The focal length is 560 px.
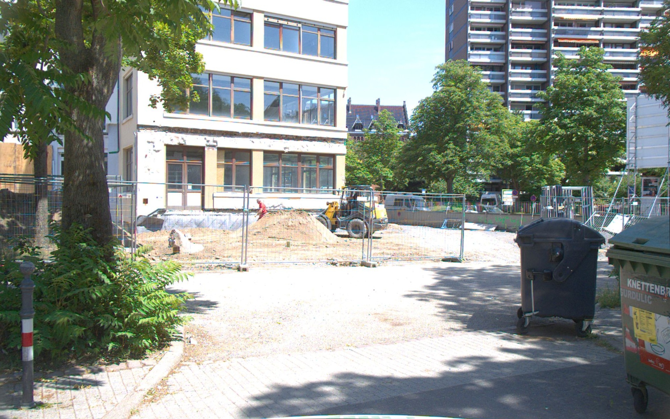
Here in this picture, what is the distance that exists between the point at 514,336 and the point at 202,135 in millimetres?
28110

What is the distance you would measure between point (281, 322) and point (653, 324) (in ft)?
15.7

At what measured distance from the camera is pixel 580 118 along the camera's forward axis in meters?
34.9

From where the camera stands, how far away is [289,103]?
138 ft

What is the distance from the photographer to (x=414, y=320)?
801cm

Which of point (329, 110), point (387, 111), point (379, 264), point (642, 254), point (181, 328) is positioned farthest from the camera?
point (387, 111)

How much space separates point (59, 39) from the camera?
19.9 feet

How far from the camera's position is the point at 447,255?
66.2 feet

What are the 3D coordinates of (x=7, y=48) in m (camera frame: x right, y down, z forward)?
(-2.72, -1.23, 4.60)

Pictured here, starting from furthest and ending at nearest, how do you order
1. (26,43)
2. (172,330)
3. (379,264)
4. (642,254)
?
(379,264) → (172,330) → (26,43) → (642,254)

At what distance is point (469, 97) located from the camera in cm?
4547

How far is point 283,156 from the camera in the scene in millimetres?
37365

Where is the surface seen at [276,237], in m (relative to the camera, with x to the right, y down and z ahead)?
(-2.78, 1.31, 24.34)

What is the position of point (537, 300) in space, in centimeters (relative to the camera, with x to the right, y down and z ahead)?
(253, 116, 725)

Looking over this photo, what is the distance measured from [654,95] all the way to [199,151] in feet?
104

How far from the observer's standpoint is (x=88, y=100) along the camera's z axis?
6.10 metres

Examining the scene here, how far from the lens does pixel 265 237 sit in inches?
957

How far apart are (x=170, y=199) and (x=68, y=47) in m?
27.5

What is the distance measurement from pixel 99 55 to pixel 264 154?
2929 centimetres

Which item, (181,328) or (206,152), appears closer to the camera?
(181,328)

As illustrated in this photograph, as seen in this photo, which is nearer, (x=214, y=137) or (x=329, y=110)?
(x=214, y=137)

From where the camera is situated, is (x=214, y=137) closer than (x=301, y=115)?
Yes

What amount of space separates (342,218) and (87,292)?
2247cm
